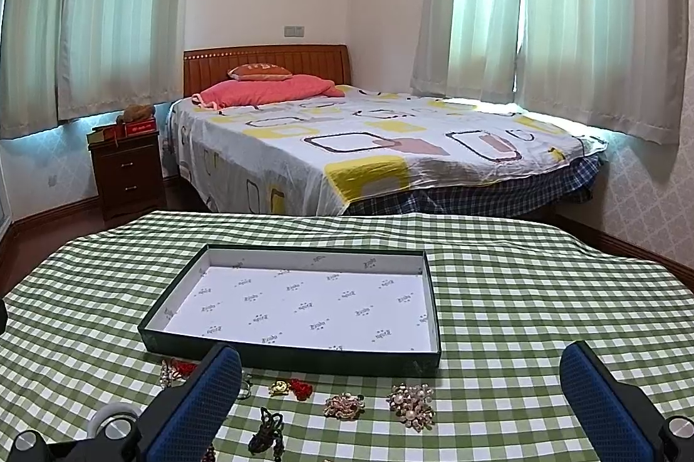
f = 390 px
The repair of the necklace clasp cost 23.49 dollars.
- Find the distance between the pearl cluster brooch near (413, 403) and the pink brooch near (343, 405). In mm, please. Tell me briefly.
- About 62 millimeters, straight-line.
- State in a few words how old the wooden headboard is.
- Can't tell from the photo.
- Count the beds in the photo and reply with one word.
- One
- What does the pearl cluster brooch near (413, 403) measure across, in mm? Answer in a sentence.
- That'd be about 39 millimeters.
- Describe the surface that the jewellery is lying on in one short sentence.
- It is lying on a green and white checked cloth.
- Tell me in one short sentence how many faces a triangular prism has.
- A triangular prism has five faces.
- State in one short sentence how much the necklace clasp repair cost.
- The repair cost 23.49 dollars.
